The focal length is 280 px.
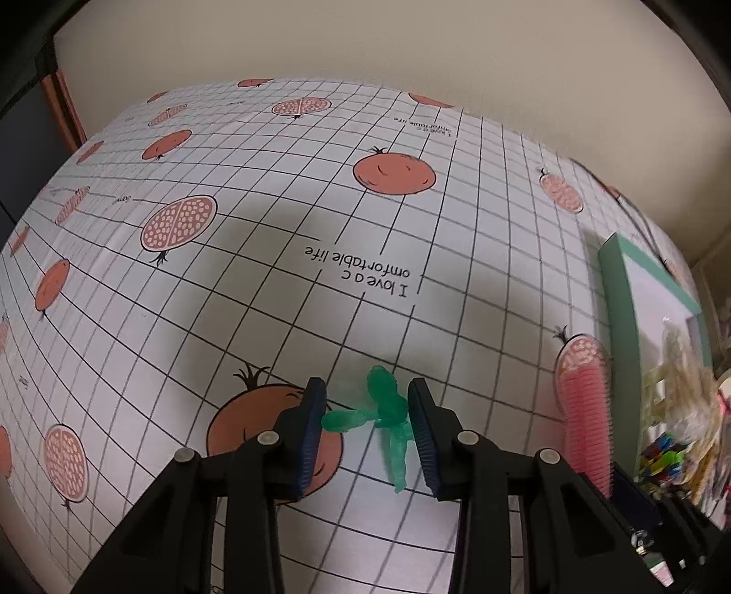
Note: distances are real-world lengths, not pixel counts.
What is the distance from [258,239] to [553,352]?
0.21m

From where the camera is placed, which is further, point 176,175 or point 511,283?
point 176,175

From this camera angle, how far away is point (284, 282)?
0.524ft

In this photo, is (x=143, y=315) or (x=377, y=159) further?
(x=377, y=159)

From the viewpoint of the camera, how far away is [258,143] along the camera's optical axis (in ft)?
0.74

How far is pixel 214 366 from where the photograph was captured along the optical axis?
0.442 ft

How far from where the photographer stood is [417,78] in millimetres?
299

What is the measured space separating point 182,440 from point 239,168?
217 mm

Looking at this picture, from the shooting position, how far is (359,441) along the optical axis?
125 millimetres

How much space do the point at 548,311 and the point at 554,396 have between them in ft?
0.20

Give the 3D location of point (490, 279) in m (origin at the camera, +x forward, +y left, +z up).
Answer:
(0.172, -0.084, 0.023)

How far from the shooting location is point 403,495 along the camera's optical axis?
0.11m

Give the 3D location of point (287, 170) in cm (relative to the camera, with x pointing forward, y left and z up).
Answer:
(20.7, 6.5, 12.1)

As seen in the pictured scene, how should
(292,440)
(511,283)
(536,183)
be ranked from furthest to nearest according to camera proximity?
(536,183)
(511,283)
(292,440)

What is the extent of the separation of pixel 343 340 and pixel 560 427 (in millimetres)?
144

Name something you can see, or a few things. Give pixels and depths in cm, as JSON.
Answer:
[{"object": "worktop", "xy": [274, 283], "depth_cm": 15.9}, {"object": "green toy", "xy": [386, 411], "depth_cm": 12.6}]

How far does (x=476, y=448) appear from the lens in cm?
7.1

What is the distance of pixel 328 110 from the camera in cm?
26.3
